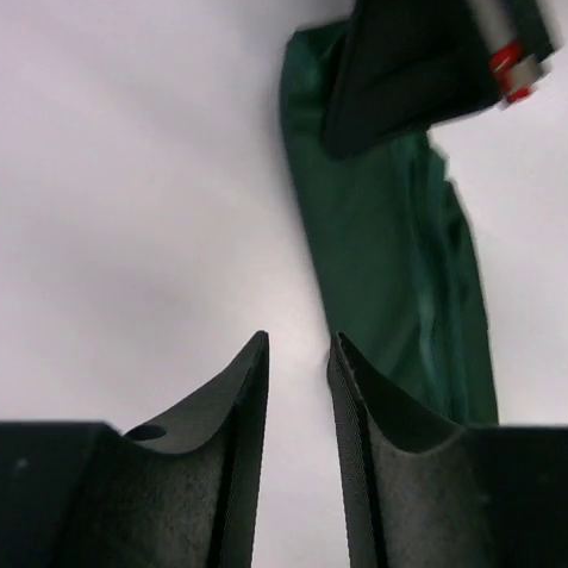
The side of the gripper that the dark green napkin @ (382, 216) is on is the right.
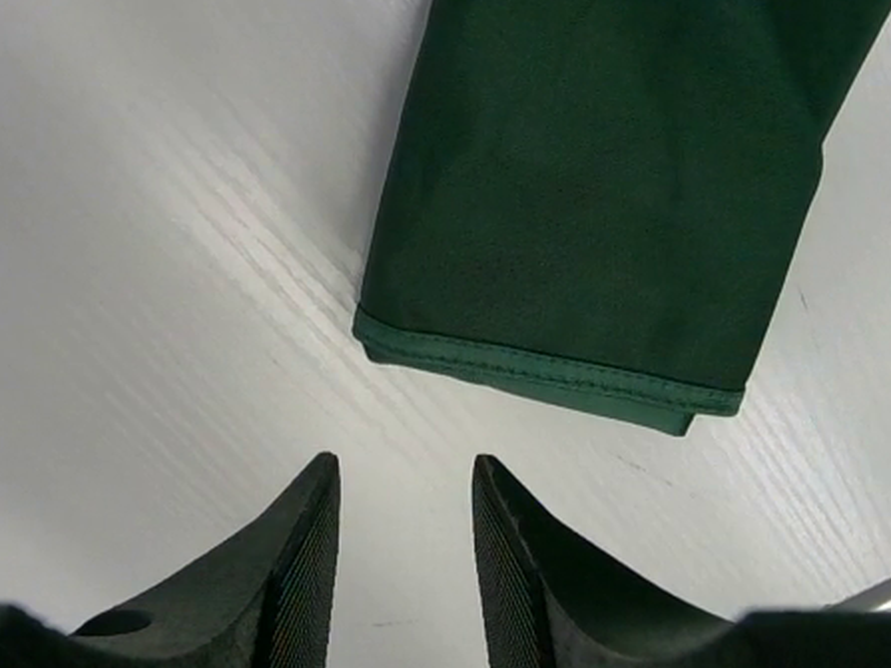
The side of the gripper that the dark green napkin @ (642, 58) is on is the right.
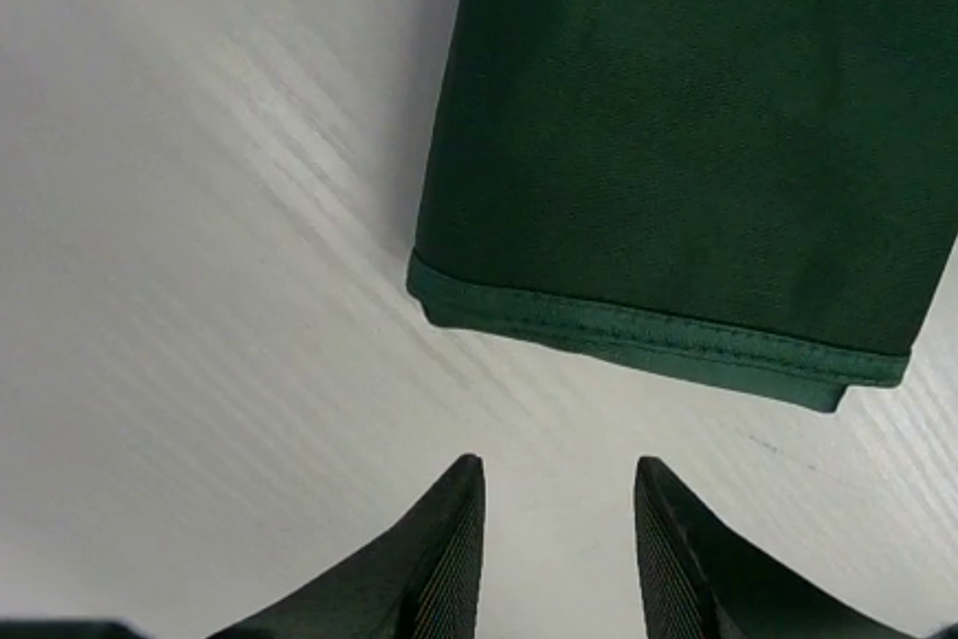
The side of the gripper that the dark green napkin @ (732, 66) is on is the right.
